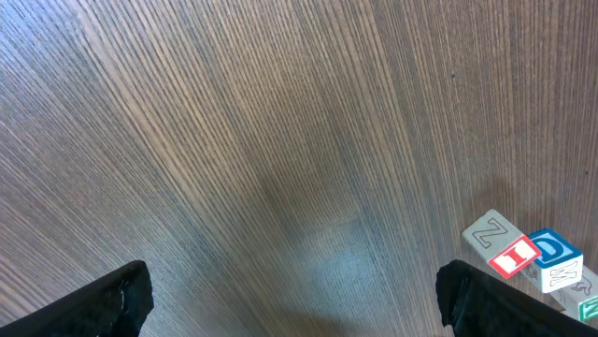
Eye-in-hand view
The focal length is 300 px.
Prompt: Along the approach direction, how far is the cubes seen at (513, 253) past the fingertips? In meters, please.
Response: 0.087

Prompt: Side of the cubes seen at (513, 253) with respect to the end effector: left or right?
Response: right

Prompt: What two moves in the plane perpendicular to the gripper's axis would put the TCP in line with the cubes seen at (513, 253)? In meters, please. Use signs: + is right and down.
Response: (0.144, 0.068)

